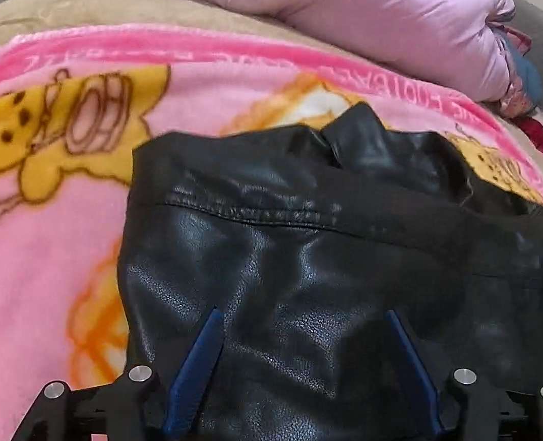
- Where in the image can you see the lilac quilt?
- (327, 1)
